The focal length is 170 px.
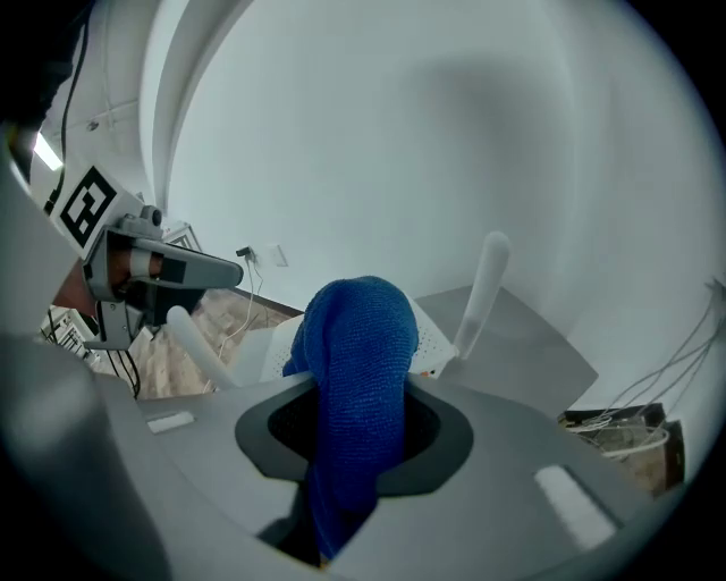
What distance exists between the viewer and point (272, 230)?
1.828 ft

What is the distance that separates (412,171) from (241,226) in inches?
29.45

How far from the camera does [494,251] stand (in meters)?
0.08

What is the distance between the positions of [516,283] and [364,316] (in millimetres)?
356

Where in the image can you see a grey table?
(533, 339)

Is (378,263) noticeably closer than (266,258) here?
Yes

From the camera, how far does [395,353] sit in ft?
0.26

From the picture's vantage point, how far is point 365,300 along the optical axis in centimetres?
9.6

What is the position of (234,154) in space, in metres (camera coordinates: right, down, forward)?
(-0.469, -0.485, 0.448)

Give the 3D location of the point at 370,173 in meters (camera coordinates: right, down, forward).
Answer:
(0.016, -0.226, 0.304)

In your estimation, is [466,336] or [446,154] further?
[446,154]

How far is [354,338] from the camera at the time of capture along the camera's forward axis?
0.271 feet

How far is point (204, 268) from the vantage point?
0.12m

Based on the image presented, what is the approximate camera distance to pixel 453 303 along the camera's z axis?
23.1 cm

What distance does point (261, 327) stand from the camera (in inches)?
32.74

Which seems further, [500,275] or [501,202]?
[501,202]

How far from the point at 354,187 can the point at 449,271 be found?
0.887 feet

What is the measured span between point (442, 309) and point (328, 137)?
401mm

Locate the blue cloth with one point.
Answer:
(356, 373)
